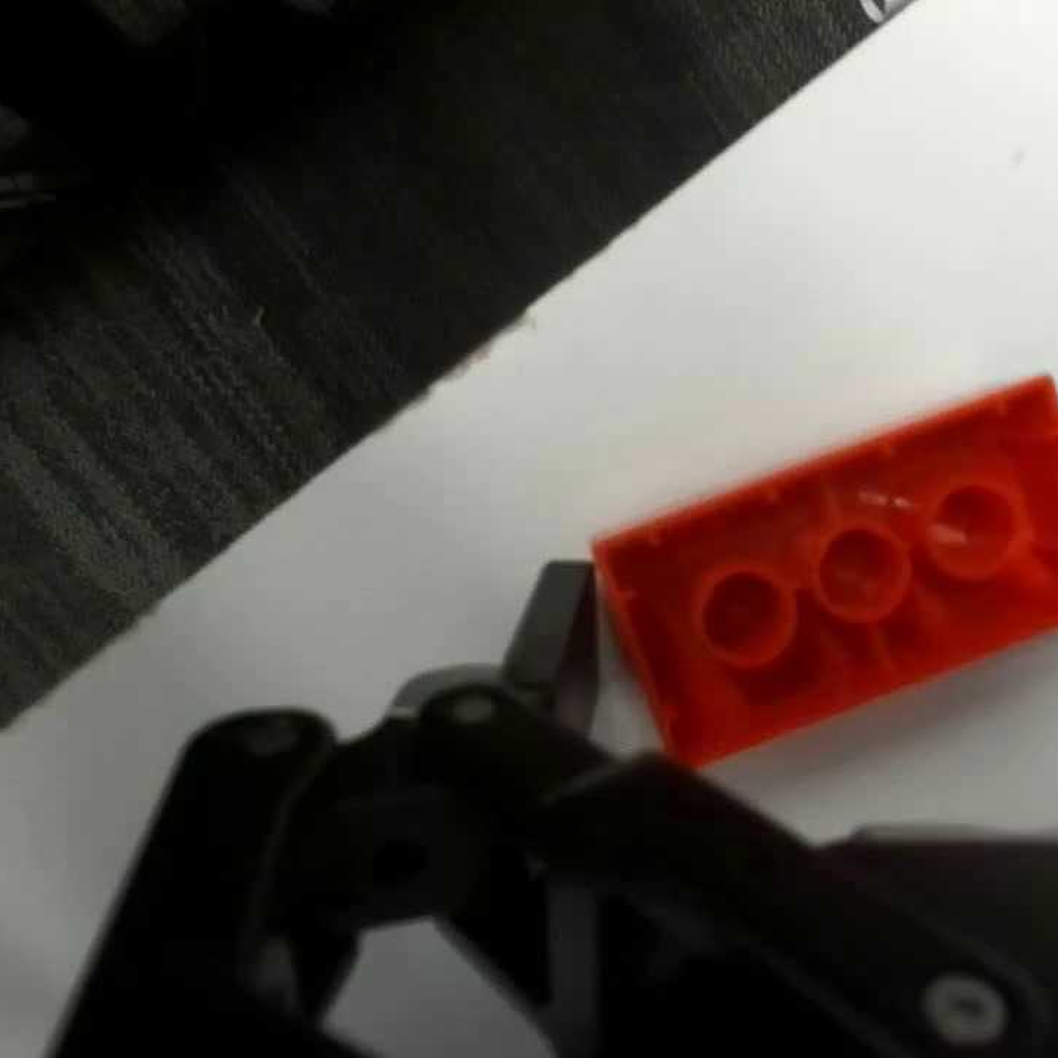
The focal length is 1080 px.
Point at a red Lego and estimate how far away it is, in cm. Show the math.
Pixel: (872, 567)
Edges: (816, 457), (902, 687)
Size in the image = √((902 − 816)² + (687 − 457)²) = 246 px
Real size ≈ 3.4 cm
Distance = focal length × real size / size in the image = 1080 × 3.4 / 246 = 14.9 cm
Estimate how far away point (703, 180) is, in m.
0.156
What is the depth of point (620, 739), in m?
0.162
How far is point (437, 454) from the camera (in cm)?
15.4
